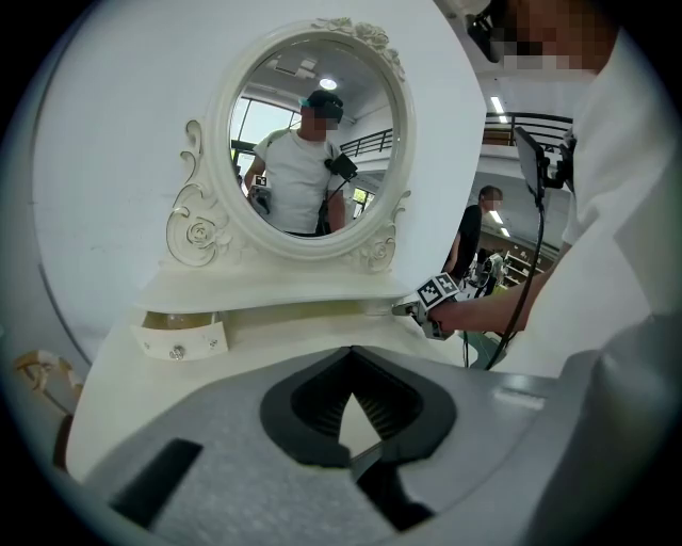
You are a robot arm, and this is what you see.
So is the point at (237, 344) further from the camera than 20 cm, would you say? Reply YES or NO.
YES

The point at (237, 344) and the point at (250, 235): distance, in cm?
25.3 cm

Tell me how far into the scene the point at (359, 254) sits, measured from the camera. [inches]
21.2 in

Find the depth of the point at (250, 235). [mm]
342 mm

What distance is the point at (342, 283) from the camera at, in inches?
19.8 in

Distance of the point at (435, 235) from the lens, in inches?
30.8 in

